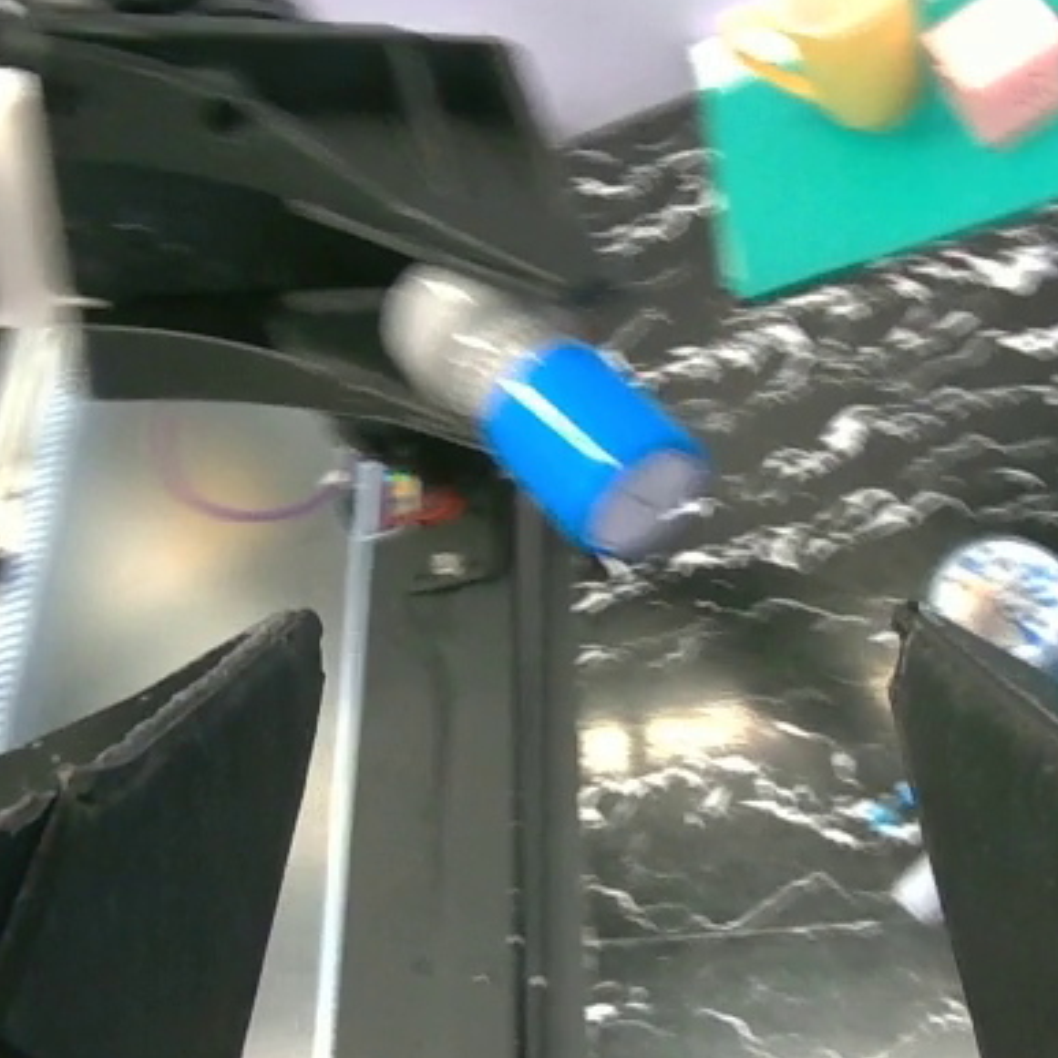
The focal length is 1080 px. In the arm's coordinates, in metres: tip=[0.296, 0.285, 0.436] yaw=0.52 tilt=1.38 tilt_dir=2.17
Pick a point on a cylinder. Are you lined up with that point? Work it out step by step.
Cylinder: at (550, 419)
Spot straight below the gripper: (964, 931)
Gap right in the picture ~ -0.016 m
Gap up in the picture ~ 0.047 m
Picture right, in the arm's axes = (cos(yaw), sin(yaw)) = (cos(0.52), sin(0.52)) = (0.868, 0.497)
Picture up, in the arm's axes = (-sin(yaw), cos(yaw)) = (-0.497, 0.868)
Move = gap right * picture right + gap up * picture up = -0.016 * (0.868, 0.497) + 0.047 * (-0.497, 0.868) = (-0.037, 0.033) m
Target = tip + move = (0.296, 0.285) + (-0.037, 0.033) = (0.259, 0.318) m
Length of the move = sqrt((-0.037)**2 + 0.033**2) = 0.050 m
Lined up (within 0.02 m)? 0.050 >= 0.02, so no
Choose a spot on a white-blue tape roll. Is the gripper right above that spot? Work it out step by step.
White-blue tape roll: at (1007, 602)
Spot straight below the gripper: (964, 931)
Gap right in the picture ~ 0.046 m
Gap up in the picture ~ 0.129 m
Picture right, in the arm's axes = (cos(yaw), sin(yaw)) = (cos(0.52), sin(0.52)) = (0.868, 0.497)
Picture up, in the arm's axes = (-sin(yaw), cos(yaw)) = (-0.497, 0.868)
Move = gap right * picture right + gap up * picture up = 0.046 * (0.868, 0.497) + 0.129 * (-0.497, 0.868) = (-0.024, 0.135) m
Target = tip + move = (0.296, 0.285) + (-0.024, 0.135) = (0.272, 0.420) m
Length of the move = sqrt((-0.024)**2 + 0.135**2) = 0.137 m
Lined up (within 0.02 m)? 0.137 >= 0.02, so no
